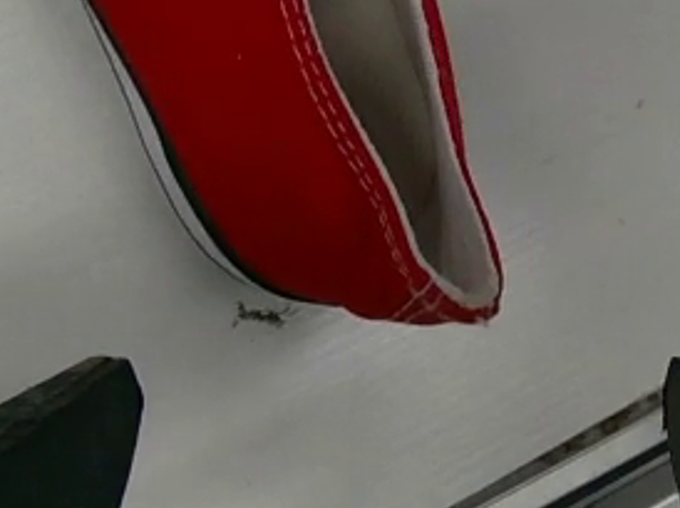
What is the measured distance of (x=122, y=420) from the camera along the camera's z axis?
151 mm

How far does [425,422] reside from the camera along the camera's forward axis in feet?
0.82

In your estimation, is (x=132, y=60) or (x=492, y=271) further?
(x=132, y=60)

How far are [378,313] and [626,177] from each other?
10.9 cm

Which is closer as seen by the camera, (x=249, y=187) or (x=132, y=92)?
(x=249, y=187)

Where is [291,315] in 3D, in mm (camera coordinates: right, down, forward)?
(-11, 15, 238)

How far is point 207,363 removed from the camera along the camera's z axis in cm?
23.4

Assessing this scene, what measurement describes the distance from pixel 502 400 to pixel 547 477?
2.8cm

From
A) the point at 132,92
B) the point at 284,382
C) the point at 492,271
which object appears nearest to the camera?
the point at 492,271

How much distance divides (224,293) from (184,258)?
12mm

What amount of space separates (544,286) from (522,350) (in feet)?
0.06

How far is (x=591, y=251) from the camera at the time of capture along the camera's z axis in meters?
0.26

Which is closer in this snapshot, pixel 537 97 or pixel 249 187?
pixel 249 187

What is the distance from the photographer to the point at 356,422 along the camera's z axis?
0.25 meters

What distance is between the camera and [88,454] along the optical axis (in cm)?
13.6

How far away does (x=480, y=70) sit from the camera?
24.2 cm

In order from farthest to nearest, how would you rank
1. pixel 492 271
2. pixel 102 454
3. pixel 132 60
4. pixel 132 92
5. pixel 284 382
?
pixel 284 382, pixel 132 92, pixel 132 60, pixel 492 271, pixel 102 454

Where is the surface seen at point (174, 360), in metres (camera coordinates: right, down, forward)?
(-0.038, 0.025, 0.232)

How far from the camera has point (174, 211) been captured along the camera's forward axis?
8.95 inches

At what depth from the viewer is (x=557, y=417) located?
261 millimetres

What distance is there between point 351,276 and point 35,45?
0.288ft

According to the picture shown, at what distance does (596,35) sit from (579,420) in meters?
0.10

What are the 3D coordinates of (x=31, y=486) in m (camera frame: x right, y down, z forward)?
(-0.036, 0.027, 0.117)
